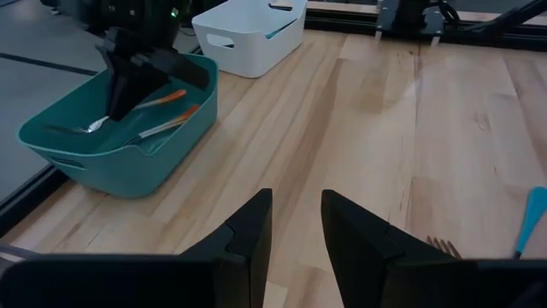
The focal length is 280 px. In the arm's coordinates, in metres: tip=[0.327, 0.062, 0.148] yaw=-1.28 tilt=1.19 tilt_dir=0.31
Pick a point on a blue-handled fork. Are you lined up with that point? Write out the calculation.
Blue-handled fork: at (529, 224)
Spot straight below the gripper: below the picture
Offset right in the picture ~ 0.228 m
Offset up in the picture ~ 0.084 m
Picture right, in the arm's axes = (cos(yaw), sin(yaw)) = (cos(-1.28), sin(-1.28)) = (0.287, -0.958)
Picture up, in the arm's axes = (-sin(yaw), cos(yaw)) = (0.958, 0.287)
Move = offset right * picture right + offset up * picture up = 0.228 * (0.287, -0.958) + 0.084 * (0.958, 0.287) = (0.146, -0.194) m
Goal = tip + move = (0.327, 0.062) + (0.146, -0.194) = (0.473, -0.132) m
Length of the move = sqrt(0.146**2 + (-0.194)**2) = 0.243 m
Lined up (within 0.02 m)? 0.243 >= 0.02, so no
